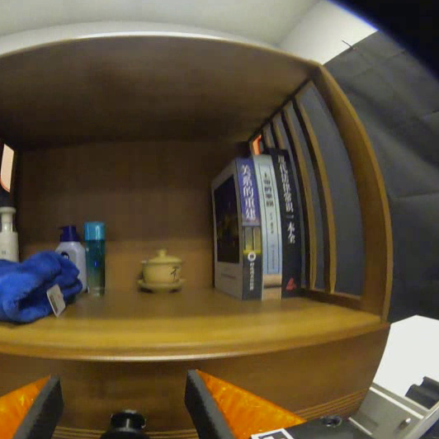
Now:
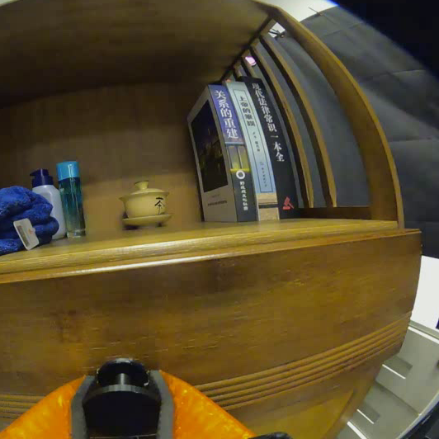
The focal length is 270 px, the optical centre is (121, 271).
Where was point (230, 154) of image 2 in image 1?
[245, 236]
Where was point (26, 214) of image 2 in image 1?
[57, 280]
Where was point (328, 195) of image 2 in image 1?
[328, 277]
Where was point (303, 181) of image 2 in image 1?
[308, 261]
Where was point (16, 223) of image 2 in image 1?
[49, 291]
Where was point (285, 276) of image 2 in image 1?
[264, 372]
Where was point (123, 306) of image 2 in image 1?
[135, 388]
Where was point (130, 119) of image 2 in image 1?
[158, 179]
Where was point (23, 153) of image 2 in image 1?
[53, 201]
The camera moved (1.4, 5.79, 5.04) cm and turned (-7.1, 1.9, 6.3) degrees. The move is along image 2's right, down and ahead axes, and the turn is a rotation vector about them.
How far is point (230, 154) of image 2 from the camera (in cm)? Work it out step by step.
Match in image 1: (245, 236)
Lens distortion: too large to triangulate
Depth by eye: about 32.1 cm
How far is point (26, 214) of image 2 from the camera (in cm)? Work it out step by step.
Match in image 1: (57, 280)
Lens distortion: too large to triangulate
Depth by eye: about 30.0 cm
